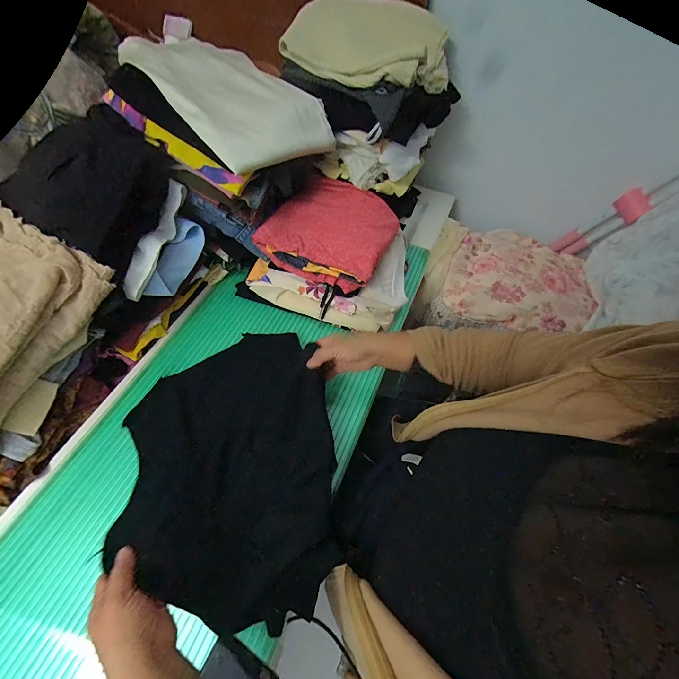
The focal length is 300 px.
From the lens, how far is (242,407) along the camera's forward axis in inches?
20.84

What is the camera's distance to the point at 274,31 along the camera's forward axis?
0.664 m

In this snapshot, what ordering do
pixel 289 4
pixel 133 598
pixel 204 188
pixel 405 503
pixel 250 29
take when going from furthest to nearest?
1. pixel 250 29
2. pixel 289 4
3. pixel 204 188
4. pixel 405 503
5. pixel 133 598

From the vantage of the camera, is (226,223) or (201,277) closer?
(226,223)

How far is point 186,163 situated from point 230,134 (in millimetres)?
84

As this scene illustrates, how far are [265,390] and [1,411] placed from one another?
370mm

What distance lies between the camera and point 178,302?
618mm

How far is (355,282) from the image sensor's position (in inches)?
22.31

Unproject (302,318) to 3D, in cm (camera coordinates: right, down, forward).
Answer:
(-7.5, -4.2, 62.4)

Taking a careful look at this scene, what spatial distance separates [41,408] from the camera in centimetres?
47.8

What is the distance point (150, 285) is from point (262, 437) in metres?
0.324

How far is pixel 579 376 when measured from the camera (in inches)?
8.46

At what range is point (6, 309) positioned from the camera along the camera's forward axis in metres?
0.402

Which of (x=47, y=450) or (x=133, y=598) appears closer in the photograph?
(x=133, y=598)

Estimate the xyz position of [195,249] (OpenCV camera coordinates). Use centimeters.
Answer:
(-27.2, -17.0, 57.5)

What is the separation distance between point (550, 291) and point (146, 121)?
0.824 m

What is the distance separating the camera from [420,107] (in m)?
0.548

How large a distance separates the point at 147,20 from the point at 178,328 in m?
0.768

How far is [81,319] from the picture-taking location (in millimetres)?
454

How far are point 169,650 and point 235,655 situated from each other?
6.7 centimetres

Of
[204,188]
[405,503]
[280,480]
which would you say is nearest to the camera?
[405,503]

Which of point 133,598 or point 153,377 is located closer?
point 133,598

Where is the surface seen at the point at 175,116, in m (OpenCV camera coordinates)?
(-0.247, -0.336, 0.456)
